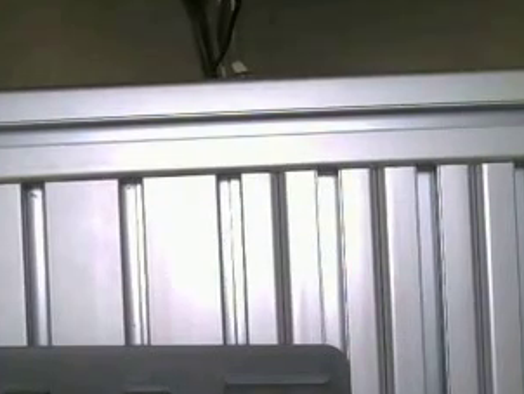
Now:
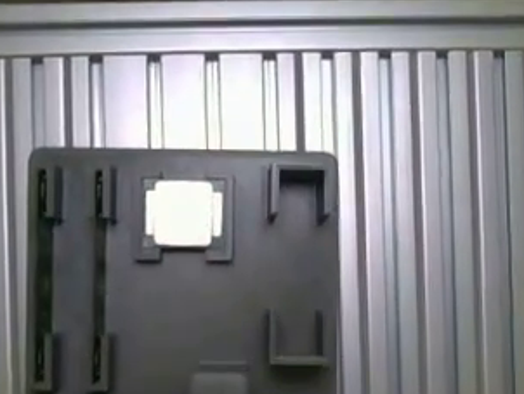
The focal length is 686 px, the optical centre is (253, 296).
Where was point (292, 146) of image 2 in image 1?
[271, 332]
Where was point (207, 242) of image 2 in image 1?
out of view
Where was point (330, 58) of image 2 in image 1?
[334, 176]
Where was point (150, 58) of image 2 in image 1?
[26, 187]
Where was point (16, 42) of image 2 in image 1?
out of view
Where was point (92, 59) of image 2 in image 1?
out of view
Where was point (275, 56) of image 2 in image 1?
[239, 176]
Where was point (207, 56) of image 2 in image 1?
[123, 180]
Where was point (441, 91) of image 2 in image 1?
[523, 226]
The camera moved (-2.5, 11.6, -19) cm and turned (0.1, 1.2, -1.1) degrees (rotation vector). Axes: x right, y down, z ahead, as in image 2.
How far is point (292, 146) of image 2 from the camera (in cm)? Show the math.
Same point in image 1: (271, 332)
Lens distortion: small
With the camera's turn undone = (271, 332) rotated by (-0.1, -1.2, 1.1) degrees = (256, 333)
Shift in y = 333 - 146 = 187 px
Pixels from centre = 333 - 296 = 37 px
Depth = (focal length · move down - pixels from centre · move ahead) / shift = (686 · 11.6 - 37 · (-19)) / 187 = (7957.6 - (-703)) / 187 = 8660.6 / 187 = 46.3 cm
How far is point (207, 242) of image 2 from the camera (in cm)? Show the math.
Same point in image 1: out of view, so can't triangulate
Depth by eye ≈ 43.7 cm
